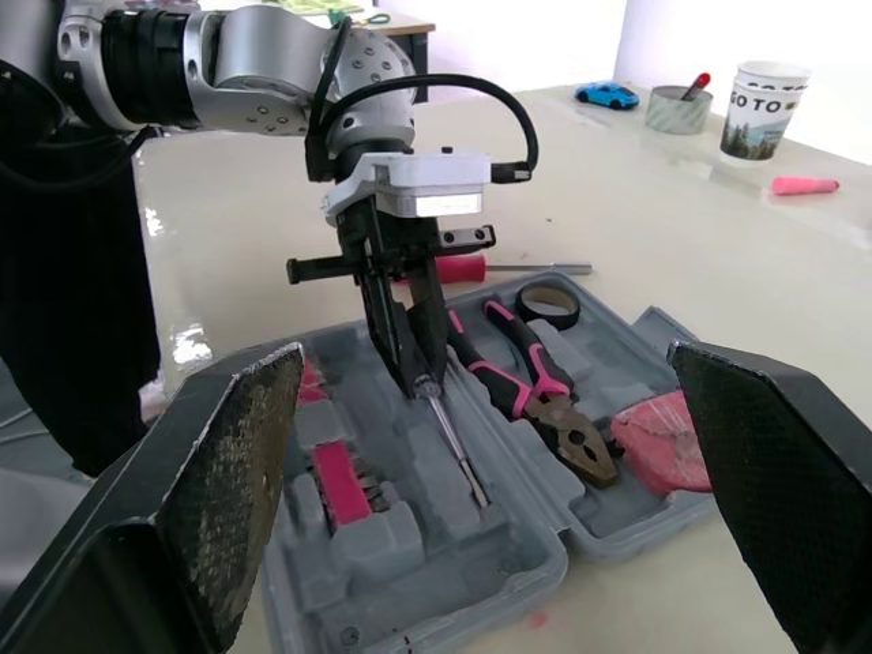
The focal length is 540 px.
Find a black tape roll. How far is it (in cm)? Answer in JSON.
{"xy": [540, 292], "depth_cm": 36.7}
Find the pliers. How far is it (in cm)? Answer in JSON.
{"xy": [567, 429], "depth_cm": 27.2}
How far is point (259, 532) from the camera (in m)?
0.077
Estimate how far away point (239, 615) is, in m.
0.069
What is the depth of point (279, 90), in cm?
27.4
